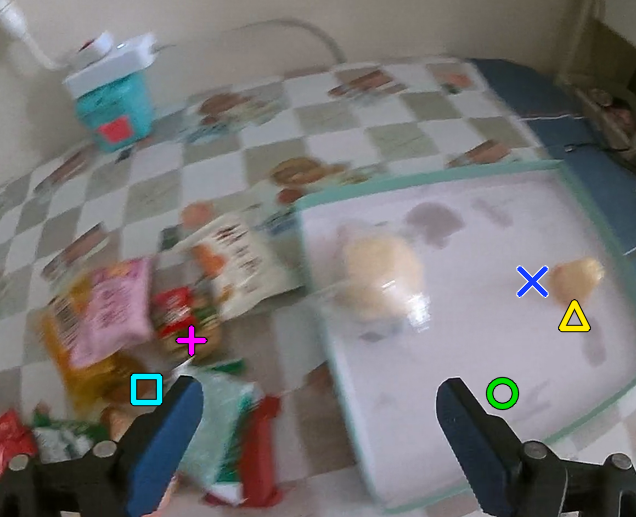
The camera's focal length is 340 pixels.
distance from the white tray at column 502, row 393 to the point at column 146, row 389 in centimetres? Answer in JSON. {"value_cm": 26.5}
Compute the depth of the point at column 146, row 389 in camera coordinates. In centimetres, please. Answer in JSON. {"value_cm": 21.8}
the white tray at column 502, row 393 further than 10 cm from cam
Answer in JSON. {"value": true}
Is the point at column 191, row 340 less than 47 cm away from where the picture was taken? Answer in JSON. {"value": true}
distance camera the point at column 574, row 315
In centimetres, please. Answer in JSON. {"value_cm": 22.8}
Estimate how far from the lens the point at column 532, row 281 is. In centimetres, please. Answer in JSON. {"value_cm": 24.7}
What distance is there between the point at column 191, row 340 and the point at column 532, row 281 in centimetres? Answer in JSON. {"value_cm": 27.5}
